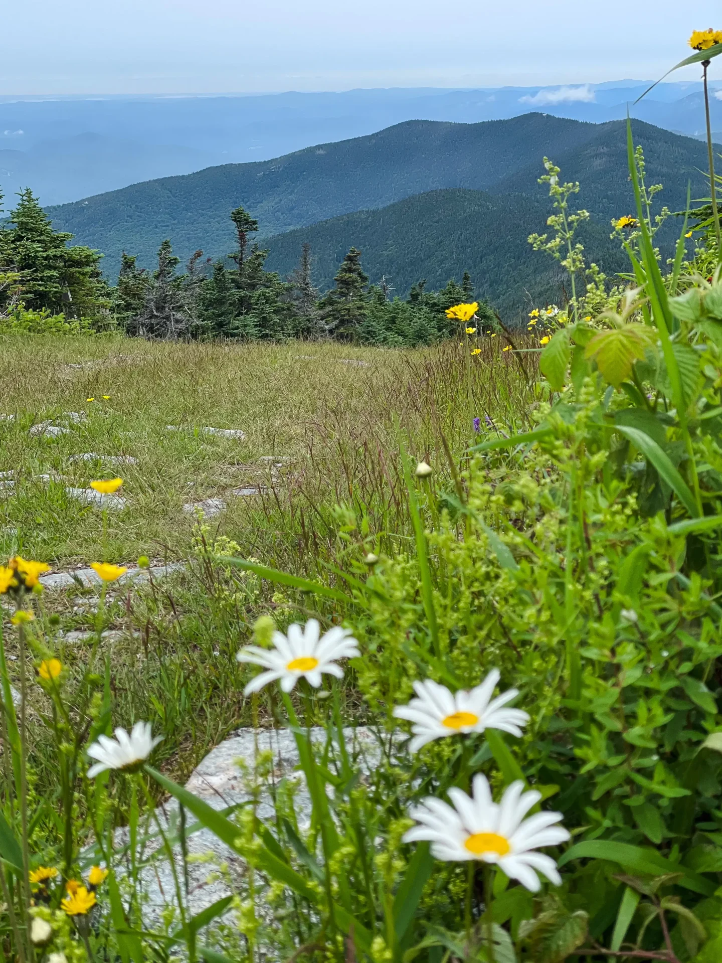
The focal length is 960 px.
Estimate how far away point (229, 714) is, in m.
1.375
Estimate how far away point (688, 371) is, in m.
1.255
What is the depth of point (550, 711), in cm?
121.2
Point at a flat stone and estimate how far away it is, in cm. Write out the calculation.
Position in the image: (232, 793)
Opposite edges: (144, 904), (363, 727)
Span in the image = √((363 − 144)² + (904 − 727)²) = 282 px
Real span ≈ 38.0 cm
Depth = focal length × real span / span in the image = 960 × 38.0 / 282 = 129.4 cm
